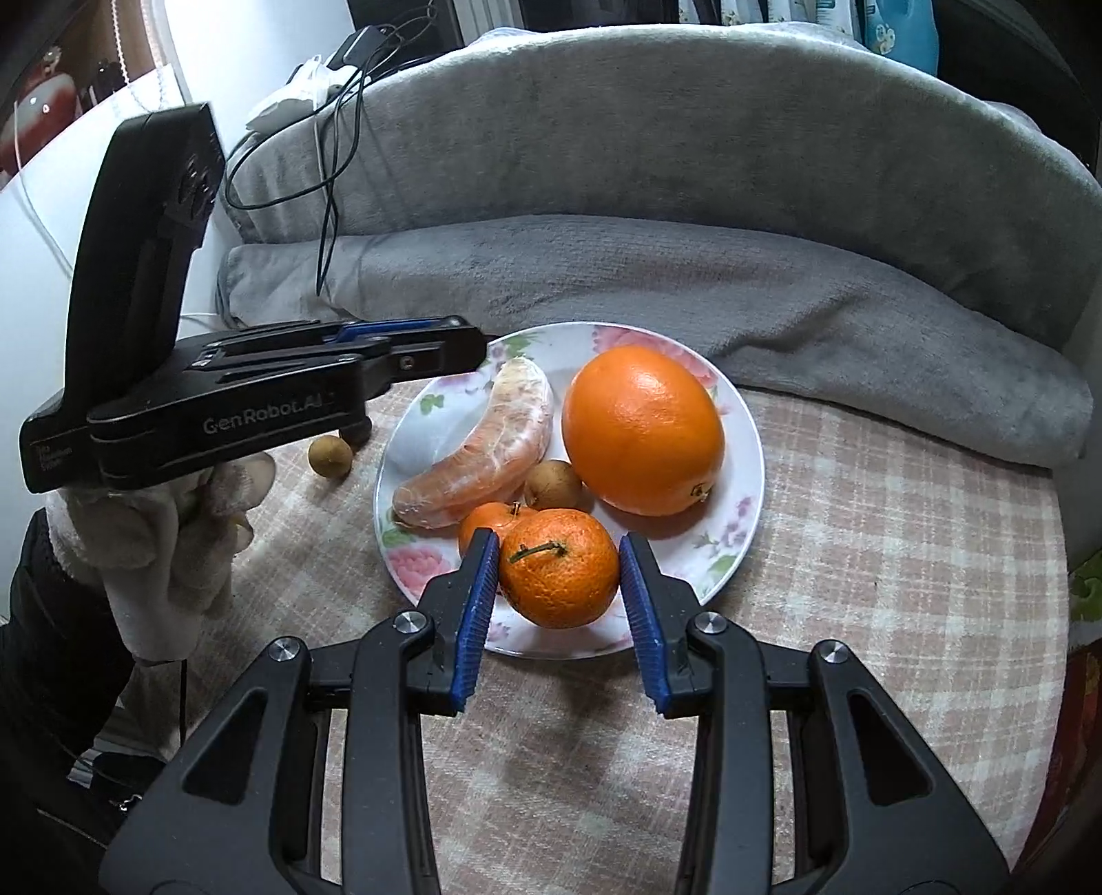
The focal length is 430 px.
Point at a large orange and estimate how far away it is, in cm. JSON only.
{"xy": [640, 424], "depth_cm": 15.3}
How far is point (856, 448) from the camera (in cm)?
19.5
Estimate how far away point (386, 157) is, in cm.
26.0
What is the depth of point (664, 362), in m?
0.166
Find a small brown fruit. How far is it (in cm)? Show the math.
Pixel: (552, 486)
Endpoints: (525, 485), (581, 485)
Apparent size = 581 - 525 = 56 px
Real size: about 2.5 cm
Depth = focal length * real size / apparent size = 430 * 2.5 / 56 = 19.2 cm
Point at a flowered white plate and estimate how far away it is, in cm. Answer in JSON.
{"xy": [702, 545], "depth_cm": 15.9}
